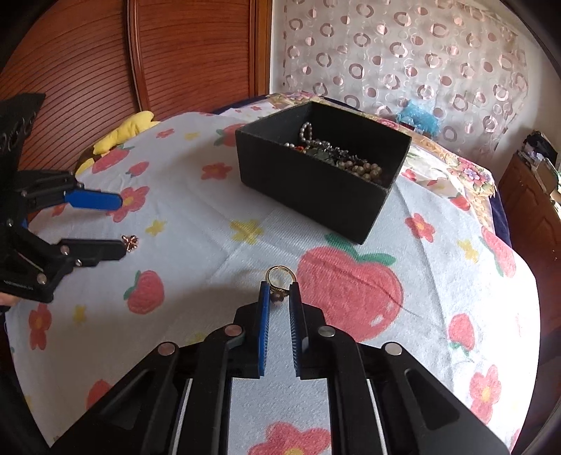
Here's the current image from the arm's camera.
1. please estimate depth for the spot at pixel [238, 337]
Use a full sentence.
From the look of it, the spot at pixel [238, 337] is 7.6 centimetres from the camera.
2. Between the spot at pixel [436, 314] and the spot at pixel [328, 125], which is at greater depth? Use a full sentence.
Between the spot at pixel [436, 314] and the spot at pixel [328, 125], the greater distance from the camera belongs to the spot at pixel [328, 125].
3. Is the spot at pixel [352, 227] out past 7 centimetres from the camera?
Yes.
